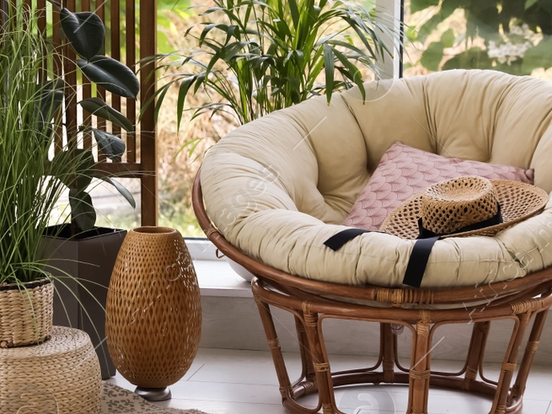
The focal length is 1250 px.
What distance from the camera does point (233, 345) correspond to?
4374 millimetres

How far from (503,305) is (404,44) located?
1.65 meters

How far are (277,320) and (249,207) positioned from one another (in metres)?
0.94

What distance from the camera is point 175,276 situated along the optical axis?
3590 millimetres

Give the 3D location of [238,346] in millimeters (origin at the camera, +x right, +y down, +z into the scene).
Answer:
(-131, 489, 4371)

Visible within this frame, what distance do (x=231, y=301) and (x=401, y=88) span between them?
95 centimetres

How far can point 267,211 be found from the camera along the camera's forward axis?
346cm

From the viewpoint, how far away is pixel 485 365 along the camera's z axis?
4218mm

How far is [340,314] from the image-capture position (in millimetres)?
3282

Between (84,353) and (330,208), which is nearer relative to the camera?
(84,353)

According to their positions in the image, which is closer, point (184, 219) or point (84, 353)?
point (84, 353)

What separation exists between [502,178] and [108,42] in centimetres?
152

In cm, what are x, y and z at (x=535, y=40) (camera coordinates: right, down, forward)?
(95, -61, 467)

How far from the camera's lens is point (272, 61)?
4.10 meters

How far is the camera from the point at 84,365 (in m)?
3.23

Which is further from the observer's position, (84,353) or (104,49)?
(104,49)

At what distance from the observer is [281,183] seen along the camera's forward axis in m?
3.72

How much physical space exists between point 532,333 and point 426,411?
416mm

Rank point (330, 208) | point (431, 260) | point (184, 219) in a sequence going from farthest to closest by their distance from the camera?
point (184, 219) → point (330, 208) → point (431, 260)

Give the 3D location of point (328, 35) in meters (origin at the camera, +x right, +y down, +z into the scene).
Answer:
(0.19, -0.63, 4.66)

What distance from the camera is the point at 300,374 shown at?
403 centimetres

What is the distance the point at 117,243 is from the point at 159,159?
989 millimetres

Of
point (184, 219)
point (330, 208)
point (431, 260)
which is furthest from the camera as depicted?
point (184, 219)
